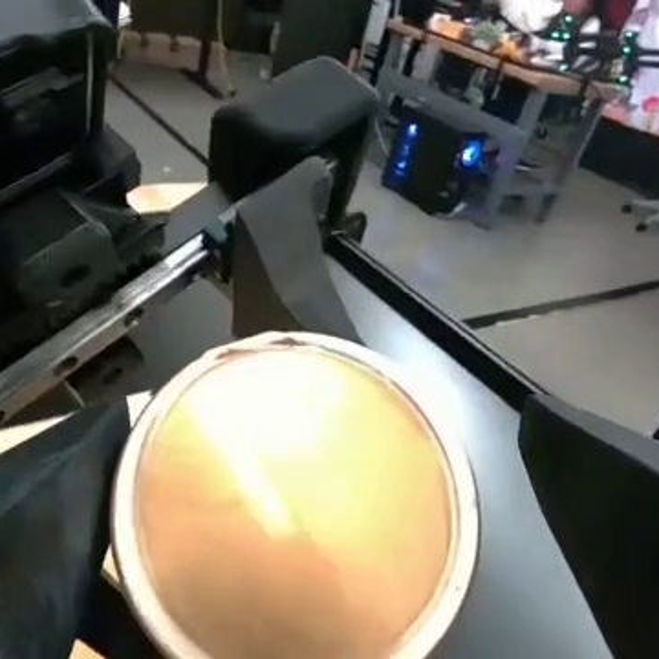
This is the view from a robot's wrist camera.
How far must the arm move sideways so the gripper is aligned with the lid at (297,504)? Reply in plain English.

0.8 centimeters to the left to line up with the lid at (297,504).

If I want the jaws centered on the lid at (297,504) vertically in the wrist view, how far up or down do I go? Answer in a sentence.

Offset is 0.6 centimeters down.

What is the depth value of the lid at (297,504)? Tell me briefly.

Depth: 9.7 centimeters.

